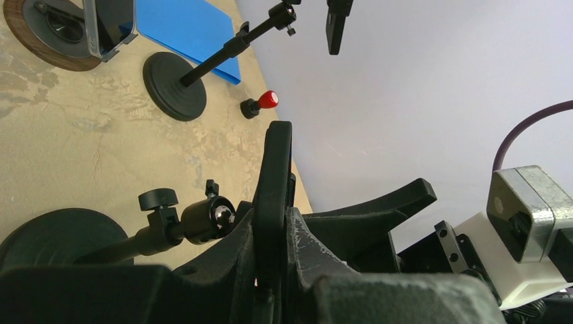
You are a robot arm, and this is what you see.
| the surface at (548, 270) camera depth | 0.15 m |
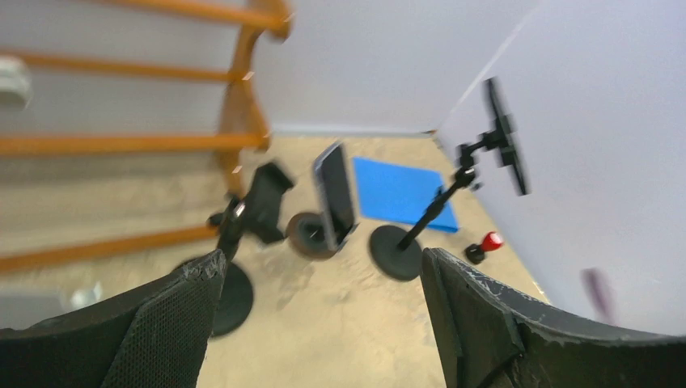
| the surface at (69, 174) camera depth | 0.47 m |
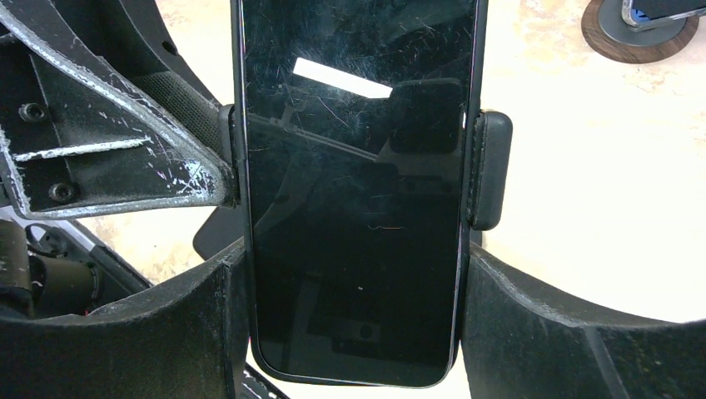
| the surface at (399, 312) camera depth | 0.12 m |
